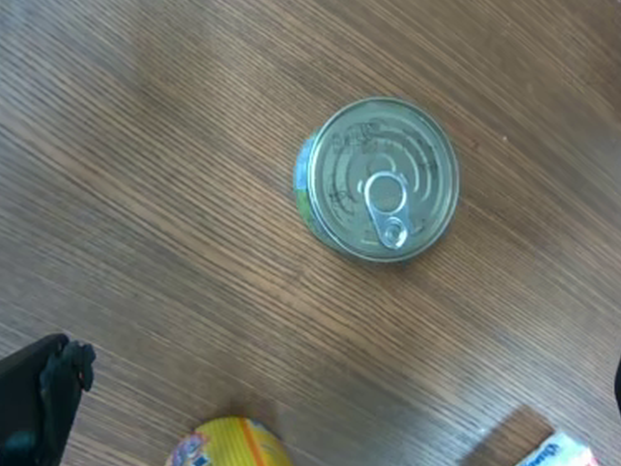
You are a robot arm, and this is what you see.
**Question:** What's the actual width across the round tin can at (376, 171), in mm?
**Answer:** roughly 78 millimeters

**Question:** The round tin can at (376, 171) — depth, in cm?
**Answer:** Its depth is about 25 centimeters.

